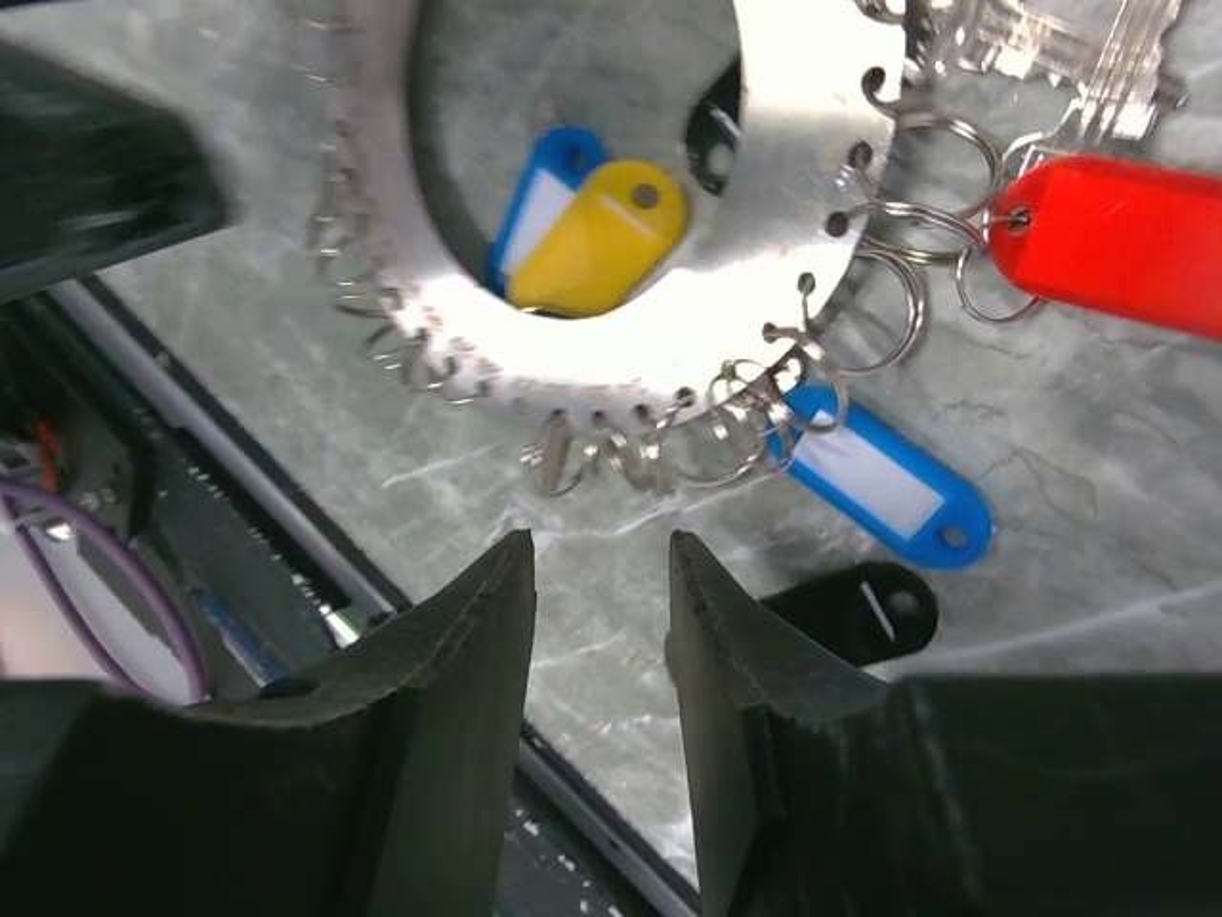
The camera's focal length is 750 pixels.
### Estimate the actual length of the yellow tag.
[a] 3.8 centimetres [b] 1.8 centimetres
a

### How wide is the yellow tag from the gripper's point of view?
2.1 centimetres

### Taking depth into account, what's the distance between the red-headed key near x=1121, y=237 and the yellow tag near x=625, y=218?
[a] 8.8 centimetres [b] 4.7 centimetres
a

### If you measured from the camera, would the yellow tag or the red-headed key be closer?
[a] the yellow tag [b] the red-headed key
b

